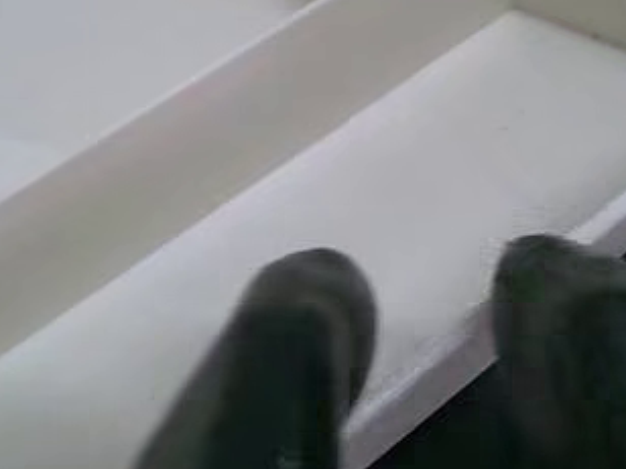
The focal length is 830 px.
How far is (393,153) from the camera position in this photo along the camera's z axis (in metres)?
0.160

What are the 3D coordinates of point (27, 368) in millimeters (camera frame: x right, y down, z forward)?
(-45, 21, 133)

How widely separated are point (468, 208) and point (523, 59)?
0.042 meters

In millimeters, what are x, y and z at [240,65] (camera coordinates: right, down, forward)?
(-13, -31, 152)

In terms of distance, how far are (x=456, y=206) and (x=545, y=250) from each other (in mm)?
59

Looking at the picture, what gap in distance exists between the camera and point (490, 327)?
9.9 cm

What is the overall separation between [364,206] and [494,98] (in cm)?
4.0

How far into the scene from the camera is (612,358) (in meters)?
0.067

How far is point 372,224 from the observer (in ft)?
0.488

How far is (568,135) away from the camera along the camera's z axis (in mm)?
159

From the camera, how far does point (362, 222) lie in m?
0.149

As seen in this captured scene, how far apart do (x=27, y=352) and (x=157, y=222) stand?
0.103 feet

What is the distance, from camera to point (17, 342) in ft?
0.437

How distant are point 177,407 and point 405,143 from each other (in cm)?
9.9

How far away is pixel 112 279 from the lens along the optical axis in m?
0.144

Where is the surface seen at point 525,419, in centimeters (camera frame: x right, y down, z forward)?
(2.3, 2.0, 8.6)

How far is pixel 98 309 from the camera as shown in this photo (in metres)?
0.140
